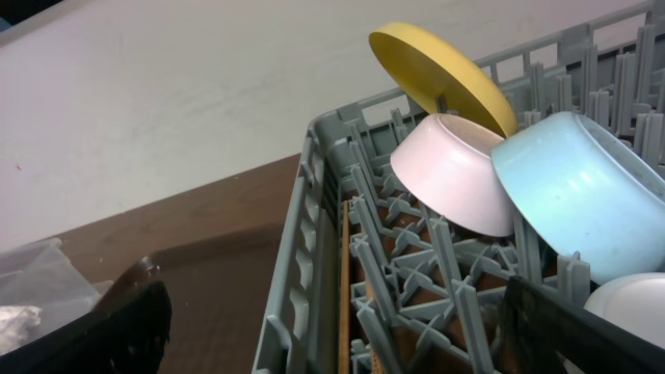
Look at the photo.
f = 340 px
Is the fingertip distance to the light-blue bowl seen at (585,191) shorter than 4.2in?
No
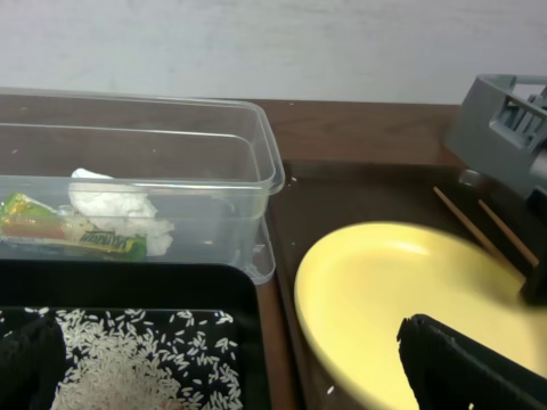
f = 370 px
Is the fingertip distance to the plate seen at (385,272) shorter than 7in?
No
